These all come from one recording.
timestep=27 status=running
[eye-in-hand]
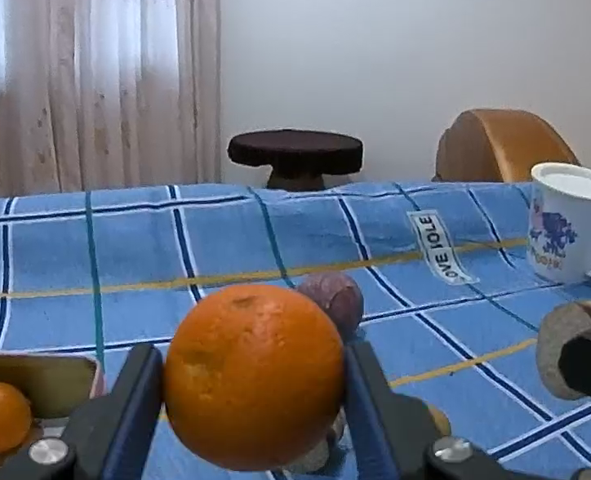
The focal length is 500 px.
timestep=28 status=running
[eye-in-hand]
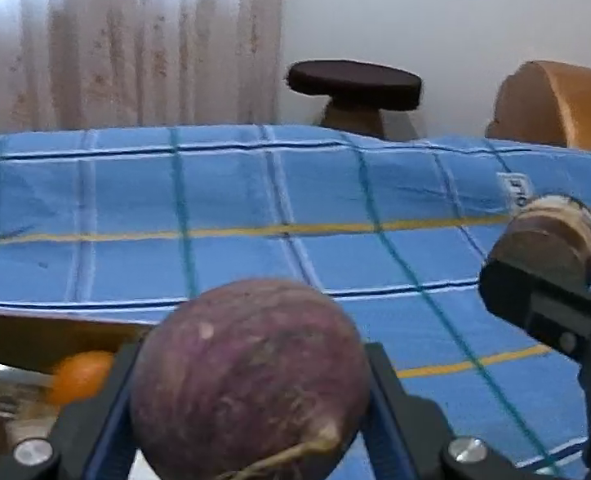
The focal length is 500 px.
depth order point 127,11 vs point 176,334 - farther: Point 127,11
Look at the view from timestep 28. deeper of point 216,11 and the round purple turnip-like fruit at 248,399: Point 216,11
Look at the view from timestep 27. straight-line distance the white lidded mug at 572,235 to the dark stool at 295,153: 1.722 meters
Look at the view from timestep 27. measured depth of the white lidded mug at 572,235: 0.416 meters
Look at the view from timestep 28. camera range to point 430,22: 2.294 meters
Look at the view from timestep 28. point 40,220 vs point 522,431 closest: Point 522,431
